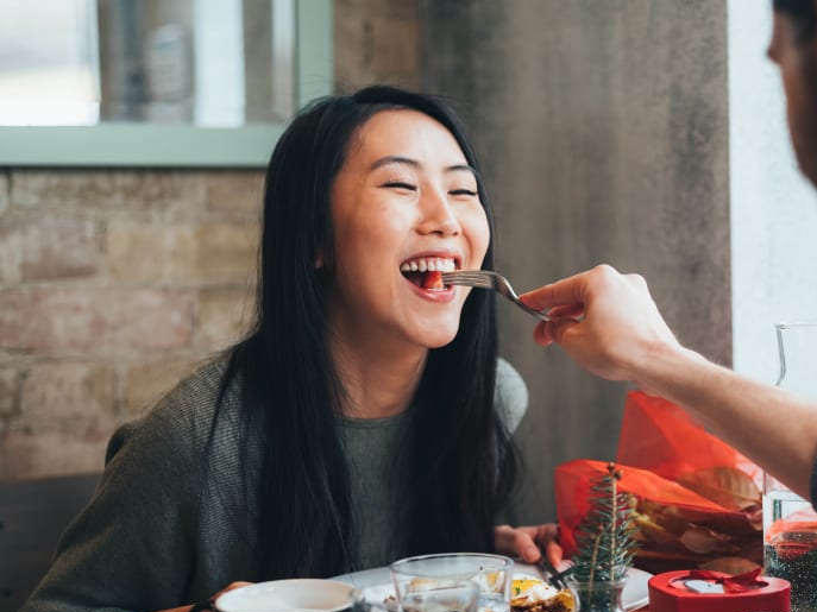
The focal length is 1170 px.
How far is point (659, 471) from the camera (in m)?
1.525
